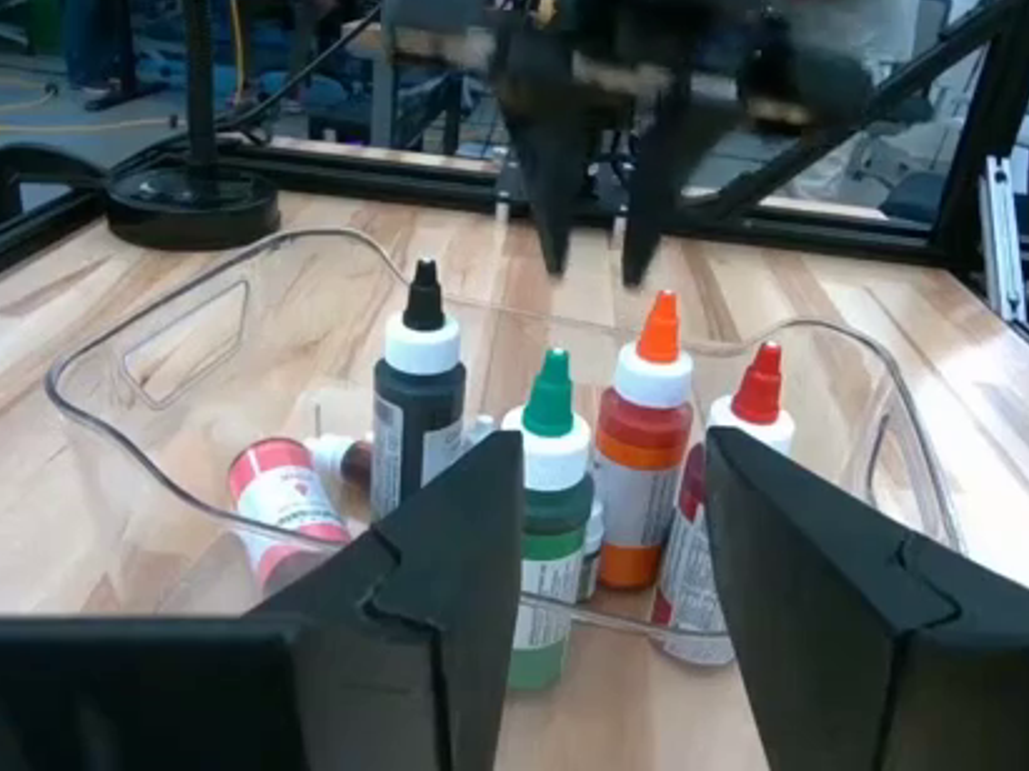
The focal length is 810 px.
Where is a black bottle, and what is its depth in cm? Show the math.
Position in the image: (419, 401)
Opposite edges: (373, 389), (463, 392)
Apparent size = sqrt((463 - 373)**2 + (392 - 389)**2) = 90 px
Physical size ~ 3.3 cm
Depth = focal length * physical size / apparent size = 810 * 3.3 / 90 = 29.7 cm
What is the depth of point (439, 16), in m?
0.273
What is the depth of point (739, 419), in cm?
26.4
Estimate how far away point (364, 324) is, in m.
0.521
